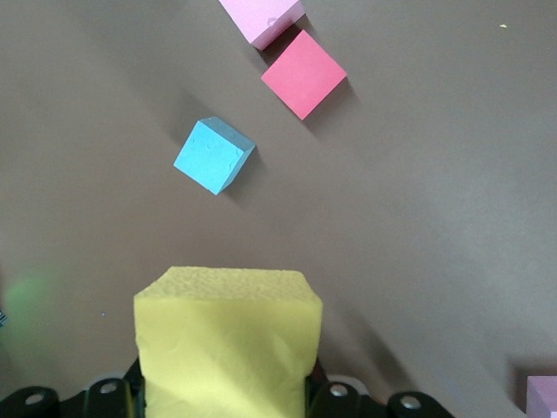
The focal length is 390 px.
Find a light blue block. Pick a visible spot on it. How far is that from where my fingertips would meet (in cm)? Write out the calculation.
Where the fingertips would meet: at (232, 366), depth ≈ 16.4 cm
Light blue block: at (214, 156), depth ≈ 41.5 cm
Forward = object depth − fingertip depth = 41.5 − 16.4 = 25.1 cm
Right of the fingertips ≈ -3.4 cm
Down from the fingertips ≈ -13.1 cm
Distance = √(forward² + right² + down²) = √(25.1² + (-3.4)² + (-13.1)²) = 28.5 cm
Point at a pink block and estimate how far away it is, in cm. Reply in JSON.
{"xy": [257, 8], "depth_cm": 36.1}
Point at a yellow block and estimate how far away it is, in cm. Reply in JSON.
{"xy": [226, 360], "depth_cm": 12.4}
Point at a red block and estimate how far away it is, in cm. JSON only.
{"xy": [303, 74], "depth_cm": 37.4}
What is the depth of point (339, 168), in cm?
45.3
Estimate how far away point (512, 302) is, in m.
0.46
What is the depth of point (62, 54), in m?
0.48
